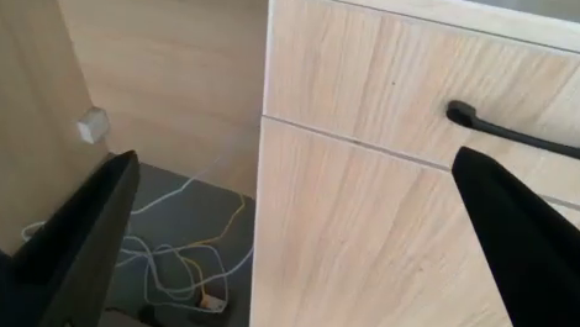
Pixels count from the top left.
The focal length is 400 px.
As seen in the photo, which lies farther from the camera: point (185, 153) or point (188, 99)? point (185, 153)
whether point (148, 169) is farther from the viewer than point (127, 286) yes
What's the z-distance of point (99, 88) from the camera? around 1.25 metres
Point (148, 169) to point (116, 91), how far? around 0.31 metres
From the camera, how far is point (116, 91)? around 1.24 metres
